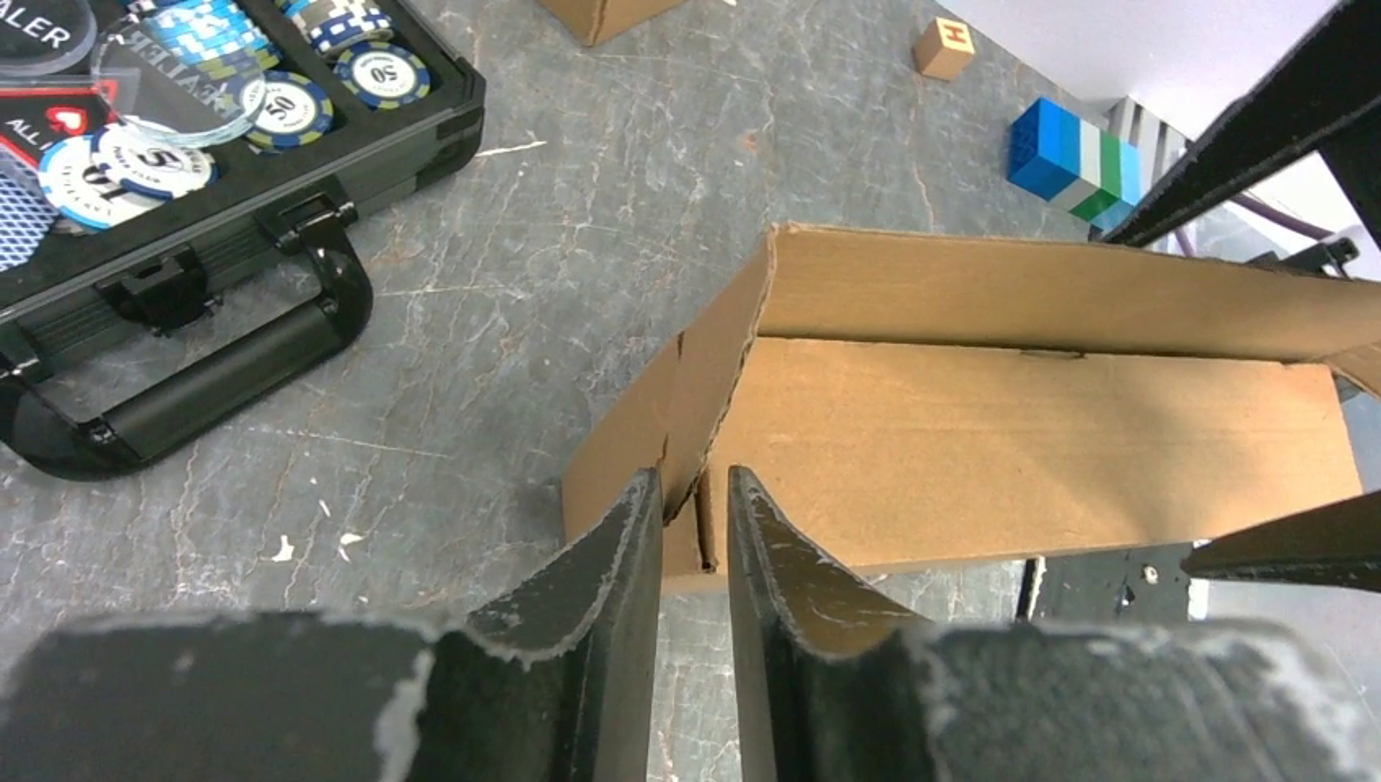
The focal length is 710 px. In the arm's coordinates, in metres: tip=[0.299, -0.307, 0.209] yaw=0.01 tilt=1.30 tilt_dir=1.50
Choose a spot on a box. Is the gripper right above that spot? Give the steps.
Box: pixel (986, 398)
Where the gripper would land: (683, 490)
Gap right in the picture: about 0.090 m
Gap up in the picture: about 0.035 m
Picture right, in the arm's axes = (cos(yaw), sin(yaw)) = (cos(0.01), sin(0.01)) = (1.000, 0.010)
Picture up, in the arm's axes = (-sin(yaw), cos(yaw)) = (-0.010, 1.000)
Move = gap right * picture right + gap up * picture up = 0.090 * (1.000, 0.010) + 0.035 * (-0.010, 1.000) = (0.090, 0.036) m
Goal = tip + move = (0.299, -0.307) + (0.090, 0.036) = (0.389, -0.271) m
Distance to move = sqrt(0.090^2 + 0.036^2) = 0.097 m
Lined up (within 0.02 m)? 0.097 >= 0.02, so no
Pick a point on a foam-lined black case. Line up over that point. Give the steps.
Foam-lined black case: pixel (122, 281)
Where the gripper would land: (683, 490)
Gap right in the picture: about -0.179 m
Gap up in the picture: about 0.097 m
Picture right, in the arm's axes = (cos(yaw), sin(yaw)) = (cos(0.01), sin(0.01)) = (1.000, 0.010)
Picture up, in the arm's axes = (-sin(yaw), cos(yaw)) = (-0.010, 1.000)
Move = gap right * picture right + gap up * picture up = -0.179 * (1.000, 0.010) + 0.097 * (-0.010, 1.000) = (-0.180, 0.095) m
Goal = tip + move = (0.299, -0.307) + (-0.180, 0.095) = (0.119, -0.212) m
Distance to move = sqrt((-0.180)^2 + 0.095^2) = 0.204 m
Lined up already (within 0.02 m)? 0.204 >= 0.02, so no
